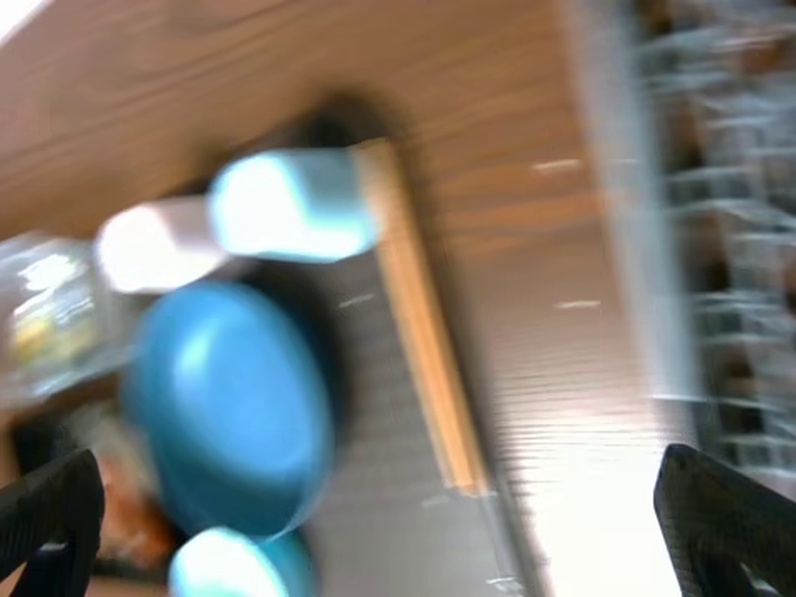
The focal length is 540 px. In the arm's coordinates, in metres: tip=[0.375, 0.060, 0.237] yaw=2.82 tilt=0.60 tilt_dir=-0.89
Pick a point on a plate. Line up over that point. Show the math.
Plate: pixel (231, 413)
Spot straight below the gripper: (600, 313)
Gap right in the picture: about -0.295 m
Gap up in the picture: about -0.111 m
Picture right, in the arm's axes = (cos(yaw), sin(yaw)) = (cos(2.82), sin(2.82)) = (-0.949, 0.316)
Picture up, in the arm's axes = (-sin(yaw), cos(yaw)) = (-0.316, -0.949)
Move = gap right * picture right + gap up * picture up = -0.295 * (-0.949, 0.316) + (-0.111) * (-0.316, -0.949) = (0.315, 0.012) m
Target = tip + move = (0.375, 0.060) + (0.315, 0.012) = (0.690, 0.072) m
Length of the move = sqrt(0.315^2 + 0.012^2) = 0.315 m
Already lined up (within 0.02 m)? 0.315 >= 0.02, so no
